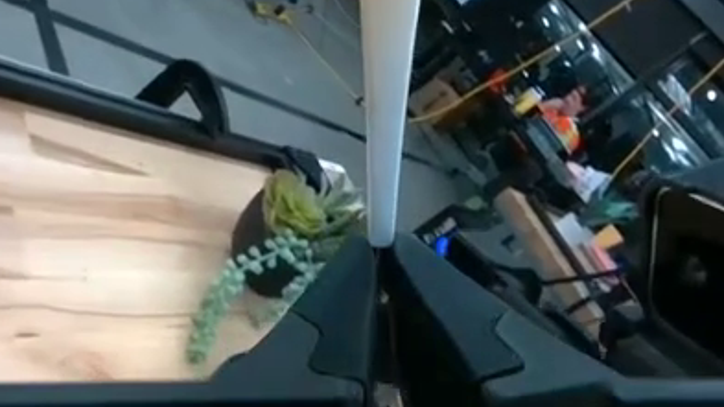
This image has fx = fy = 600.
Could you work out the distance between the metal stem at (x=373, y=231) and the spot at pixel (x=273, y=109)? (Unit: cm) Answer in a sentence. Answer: The distance is about 326 centimetres.
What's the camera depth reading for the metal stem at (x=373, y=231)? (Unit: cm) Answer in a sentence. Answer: It's about 10 centimetres away.
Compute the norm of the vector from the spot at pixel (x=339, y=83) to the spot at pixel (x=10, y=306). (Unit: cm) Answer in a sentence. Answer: I'd say 435 centimetres.
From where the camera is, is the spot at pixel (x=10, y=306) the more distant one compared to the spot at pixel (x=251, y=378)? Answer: Yes
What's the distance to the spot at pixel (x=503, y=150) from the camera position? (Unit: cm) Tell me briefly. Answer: Around 495 centimetres.
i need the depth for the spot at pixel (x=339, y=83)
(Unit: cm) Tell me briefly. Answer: 457 centimetres from the camera.
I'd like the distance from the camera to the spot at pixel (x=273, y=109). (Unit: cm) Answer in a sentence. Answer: It's about 329 centimetres away.
